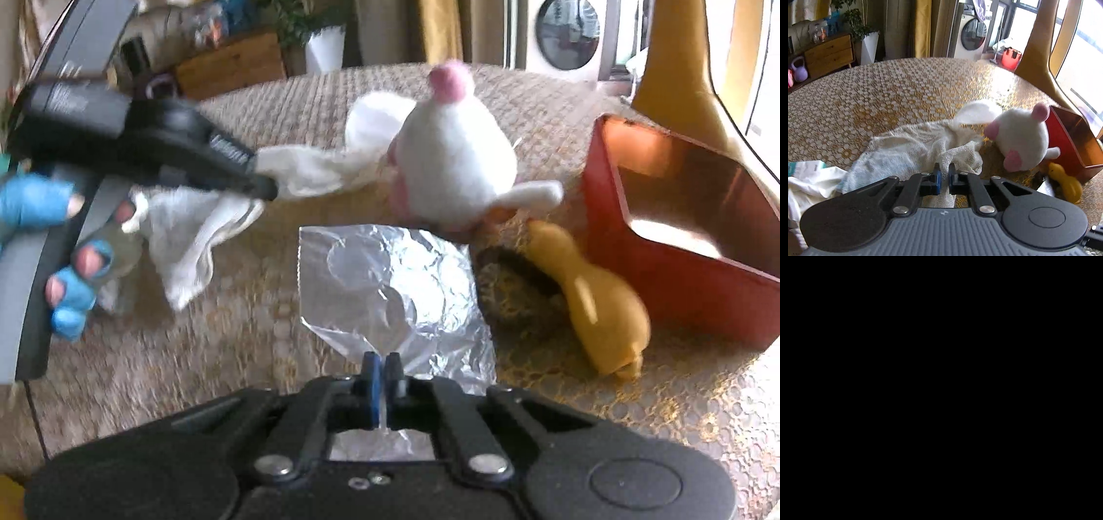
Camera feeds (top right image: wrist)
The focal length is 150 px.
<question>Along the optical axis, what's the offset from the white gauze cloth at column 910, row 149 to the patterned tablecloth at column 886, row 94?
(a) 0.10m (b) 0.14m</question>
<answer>a</answer>
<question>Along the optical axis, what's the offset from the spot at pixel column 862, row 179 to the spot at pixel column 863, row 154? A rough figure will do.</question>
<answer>0.04m</answer>
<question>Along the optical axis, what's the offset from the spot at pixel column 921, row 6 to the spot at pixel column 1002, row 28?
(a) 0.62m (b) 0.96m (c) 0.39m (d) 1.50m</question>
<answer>b</answer>
